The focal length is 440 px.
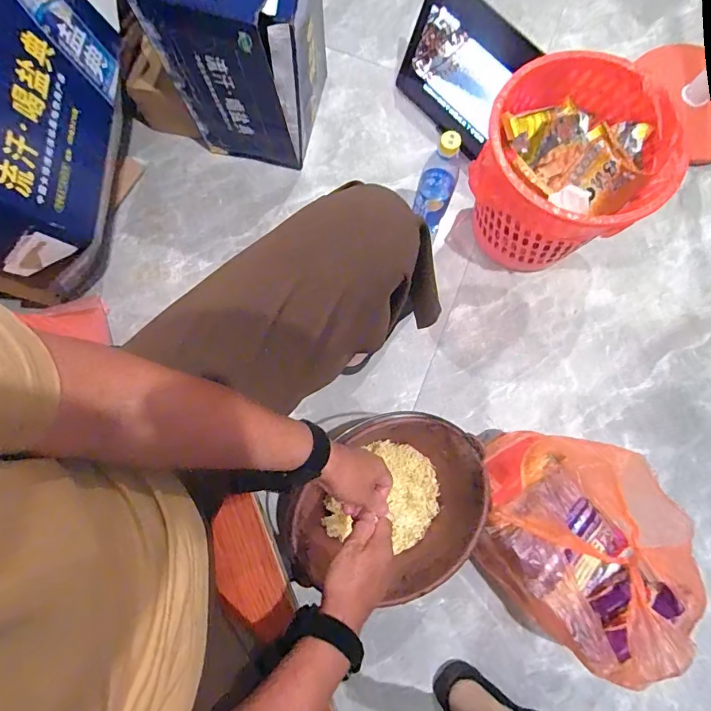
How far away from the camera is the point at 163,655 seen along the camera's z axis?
0.285 m

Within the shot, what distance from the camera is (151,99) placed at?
33.75 inches

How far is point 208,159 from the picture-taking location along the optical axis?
0.910m

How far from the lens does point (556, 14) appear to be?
1013 millimetres

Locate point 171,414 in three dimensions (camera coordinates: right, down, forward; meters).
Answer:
(-0.125, 0.040, 0.296)

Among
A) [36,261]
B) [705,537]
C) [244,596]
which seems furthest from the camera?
[705,537]

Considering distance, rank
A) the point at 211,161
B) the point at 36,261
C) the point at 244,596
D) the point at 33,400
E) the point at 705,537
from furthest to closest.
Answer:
1. the point at 211,161
2. the point at 705,537
3. the point at 36,261
4. the point at 244,596
5. the point at 33,400

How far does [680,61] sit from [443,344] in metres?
0.850

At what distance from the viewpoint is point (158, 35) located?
645 mm

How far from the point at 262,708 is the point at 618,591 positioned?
518 millimetres

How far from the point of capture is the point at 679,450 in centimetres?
78.7

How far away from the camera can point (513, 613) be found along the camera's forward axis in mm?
712

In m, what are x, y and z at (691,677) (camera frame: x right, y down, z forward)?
(0.553, 0.530, 0.720)

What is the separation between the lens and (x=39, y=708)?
0.592ft

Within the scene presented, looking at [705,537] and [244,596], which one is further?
[705,537]

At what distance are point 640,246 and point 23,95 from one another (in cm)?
105.9

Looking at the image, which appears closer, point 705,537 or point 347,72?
point 705,537

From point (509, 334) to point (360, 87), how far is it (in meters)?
0.630

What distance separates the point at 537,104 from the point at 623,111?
0.142 metres

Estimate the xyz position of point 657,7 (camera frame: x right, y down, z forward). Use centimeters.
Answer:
(70.8, -81.6, 102.5)

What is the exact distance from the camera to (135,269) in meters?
0.864

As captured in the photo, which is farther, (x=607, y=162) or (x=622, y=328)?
(x=622, y=328)

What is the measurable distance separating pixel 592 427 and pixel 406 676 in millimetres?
526
